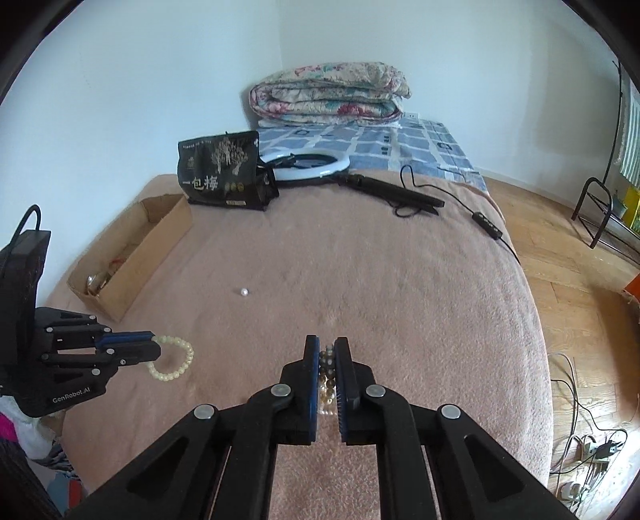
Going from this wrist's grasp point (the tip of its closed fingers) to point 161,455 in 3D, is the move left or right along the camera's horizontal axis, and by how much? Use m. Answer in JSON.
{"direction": "left", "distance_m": 0.043}

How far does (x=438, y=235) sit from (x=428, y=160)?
0.429 meters

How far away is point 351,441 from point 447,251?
337 millimetres

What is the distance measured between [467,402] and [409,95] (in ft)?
3.692

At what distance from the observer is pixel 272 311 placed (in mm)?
279

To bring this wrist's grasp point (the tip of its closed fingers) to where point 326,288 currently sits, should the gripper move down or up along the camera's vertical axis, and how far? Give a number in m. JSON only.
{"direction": "up", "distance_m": 0.024}

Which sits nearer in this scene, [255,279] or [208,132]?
[255,279]

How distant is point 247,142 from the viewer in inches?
14.73

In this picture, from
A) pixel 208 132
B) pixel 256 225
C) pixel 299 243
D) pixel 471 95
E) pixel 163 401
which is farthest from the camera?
pixel 471 95

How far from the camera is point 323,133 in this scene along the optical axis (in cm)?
87.0

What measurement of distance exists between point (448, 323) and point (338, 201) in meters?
0.295

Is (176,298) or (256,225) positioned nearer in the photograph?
(176,298)

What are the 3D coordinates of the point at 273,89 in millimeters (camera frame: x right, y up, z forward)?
(-227, 883, 886)

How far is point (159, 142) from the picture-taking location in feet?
2.021

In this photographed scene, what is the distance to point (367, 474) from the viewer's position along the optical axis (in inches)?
6.07

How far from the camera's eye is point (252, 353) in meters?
0.244

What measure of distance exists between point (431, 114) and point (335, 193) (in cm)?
126.1

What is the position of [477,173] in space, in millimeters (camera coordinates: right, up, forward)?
(461, 309, 571)

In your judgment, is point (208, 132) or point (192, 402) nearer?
point (192, 402)

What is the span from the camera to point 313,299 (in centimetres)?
28.8

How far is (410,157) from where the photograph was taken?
642 millimetres

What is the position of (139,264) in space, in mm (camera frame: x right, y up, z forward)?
(-280, 20, 304)

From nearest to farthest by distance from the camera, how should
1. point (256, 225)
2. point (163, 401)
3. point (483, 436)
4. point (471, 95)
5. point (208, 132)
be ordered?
point (483, 436)
point (163, 401)
point (256, 225)
point (208, 132)
point (471, 95)

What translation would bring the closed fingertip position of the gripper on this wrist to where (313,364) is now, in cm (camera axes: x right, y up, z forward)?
(-0.4, 0.2, -3.6)

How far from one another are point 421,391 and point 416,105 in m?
1.571

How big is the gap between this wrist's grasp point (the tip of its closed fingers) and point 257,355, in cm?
13.8

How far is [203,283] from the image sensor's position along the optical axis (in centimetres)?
31.9
